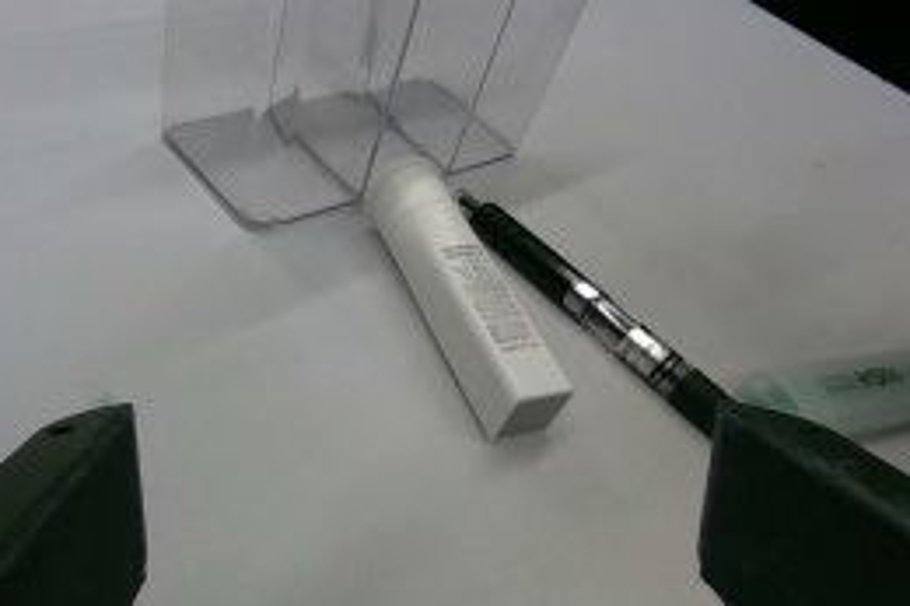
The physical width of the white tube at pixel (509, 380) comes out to 23mm.
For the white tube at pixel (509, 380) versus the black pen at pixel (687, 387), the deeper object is the black pen.
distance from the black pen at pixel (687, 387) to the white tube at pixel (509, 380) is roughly 66mm
